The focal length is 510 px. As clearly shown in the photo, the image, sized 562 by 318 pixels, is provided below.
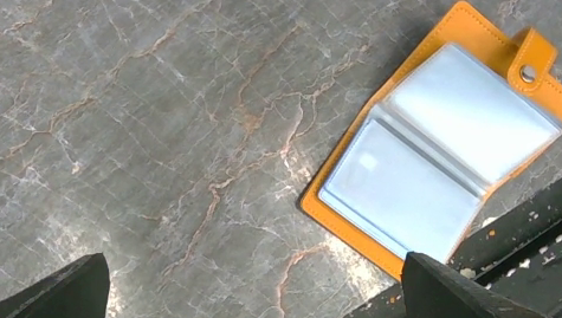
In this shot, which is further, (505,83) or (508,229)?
(508,229)

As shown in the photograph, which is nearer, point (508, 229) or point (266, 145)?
point (266, 145)

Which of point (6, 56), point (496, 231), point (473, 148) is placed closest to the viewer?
point (6, 56)

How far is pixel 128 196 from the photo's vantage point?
11.62 inches

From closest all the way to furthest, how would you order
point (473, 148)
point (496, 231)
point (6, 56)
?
1. point (6, 56)
2. point (473, 148)
3. point (496, 231)

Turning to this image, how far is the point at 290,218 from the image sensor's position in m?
0.315

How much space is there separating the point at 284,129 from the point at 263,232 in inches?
2.53

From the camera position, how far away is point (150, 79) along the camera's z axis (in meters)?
0.303

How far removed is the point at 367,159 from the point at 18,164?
20.4cm

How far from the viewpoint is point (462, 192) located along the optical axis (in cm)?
32.9

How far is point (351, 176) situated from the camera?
0.315 m

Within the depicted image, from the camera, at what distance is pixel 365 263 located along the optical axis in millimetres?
323

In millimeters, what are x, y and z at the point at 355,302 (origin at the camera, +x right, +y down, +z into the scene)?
(47, 91, 321)

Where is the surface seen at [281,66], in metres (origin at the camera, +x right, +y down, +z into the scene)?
(0.000, -0.056, 0.320)

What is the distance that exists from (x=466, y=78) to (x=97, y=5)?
0.214m

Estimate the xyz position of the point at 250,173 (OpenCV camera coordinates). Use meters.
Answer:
(-0.019, 0.009, 0.312)

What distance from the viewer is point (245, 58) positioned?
0.316 meters

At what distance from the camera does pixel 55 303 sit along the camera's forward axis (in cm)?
10.5

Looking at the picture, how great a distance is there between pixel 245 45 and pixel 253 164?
0.072 metres

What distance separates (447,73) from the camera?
296 mm

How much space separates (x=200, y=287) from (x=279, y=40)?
158 millimetres

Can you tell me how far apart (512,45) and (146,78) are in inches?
8.37

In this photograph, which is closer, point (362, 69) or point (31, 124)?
point (31, 124)
